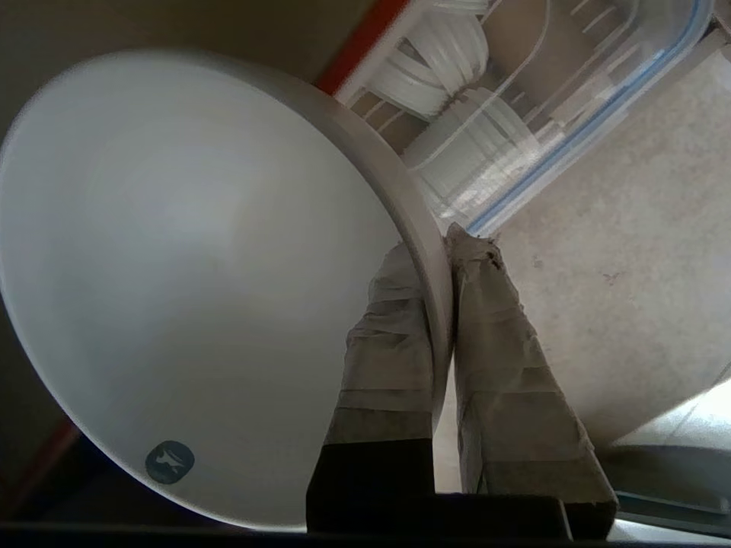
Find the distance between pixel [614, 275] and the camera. I'd say 58.7 cm.
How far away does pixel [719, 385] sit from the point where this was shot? Its depth is about 58.7 cm.
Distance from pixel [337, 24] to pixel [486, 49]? My estimate is 18.3 cm.
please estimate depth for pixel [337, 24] I'd say 17.8 cm.
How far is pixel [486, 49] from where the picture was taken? Around 32.4 cm.
